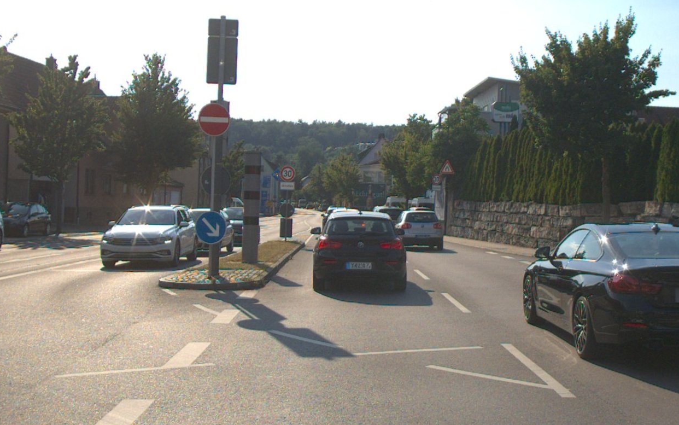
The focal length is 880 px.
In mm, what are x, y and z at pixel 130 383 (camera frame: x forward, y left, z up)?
(7703, 1802, -1406)

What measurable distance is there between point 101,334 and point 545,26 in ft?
76.0

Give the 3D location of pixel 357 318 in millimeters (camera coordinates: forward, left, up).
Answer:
(12267, -250, -1404)

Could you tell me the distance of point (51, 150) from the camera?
43884 mm

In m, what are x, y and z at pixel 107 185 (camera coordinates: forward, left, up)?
(62.47, 16.25, 1.80)

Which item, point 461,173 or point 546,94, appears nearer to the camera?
point 546,94

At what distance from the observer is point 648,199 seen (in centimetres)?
2874

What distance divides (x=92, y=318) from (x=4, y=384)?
439 cm

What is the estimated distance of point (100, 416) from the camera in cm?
657

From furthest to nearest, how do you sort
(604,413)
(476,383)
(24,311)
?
(24,311)
(476,383)
(604,413)

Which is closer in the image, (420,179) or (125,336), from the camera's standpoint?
(125,336)

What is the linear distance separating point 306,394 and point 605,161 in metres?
25.1

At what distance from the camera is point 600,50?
2802 centimetres

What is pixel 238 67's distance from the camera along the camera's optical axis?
17.8m

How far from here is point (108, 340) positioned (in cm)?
1023

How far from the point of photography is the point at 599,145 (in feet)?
94.4

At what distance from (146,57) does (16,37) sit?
29.5 meters

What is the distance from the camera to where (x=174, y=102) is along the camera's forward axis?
6124 centimetres

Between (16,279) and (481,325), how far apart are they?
35.0 feet

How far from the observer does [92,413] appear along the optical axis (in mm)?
6534

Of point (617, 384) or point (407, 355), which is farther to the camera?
point (407, 355)

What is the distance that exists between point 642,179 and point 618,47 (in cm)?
524

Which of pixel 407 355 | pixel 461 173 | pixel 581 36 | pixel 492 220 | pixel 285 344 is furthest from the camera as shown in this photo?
pixel 461 173
